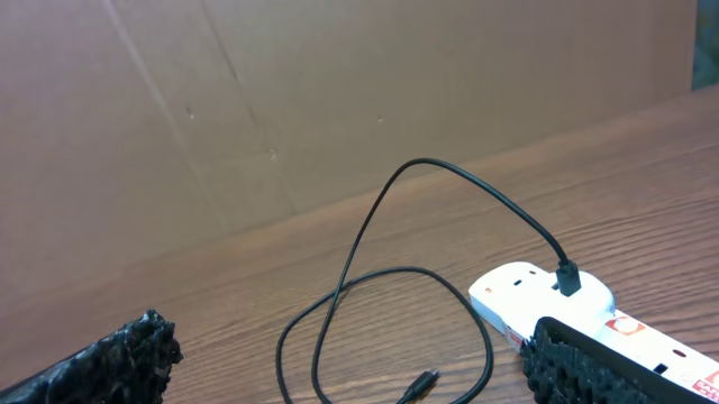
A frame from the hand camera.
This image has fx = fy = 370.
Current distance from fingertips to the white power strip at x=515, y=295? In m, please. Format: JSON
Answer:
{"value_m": 0.232}
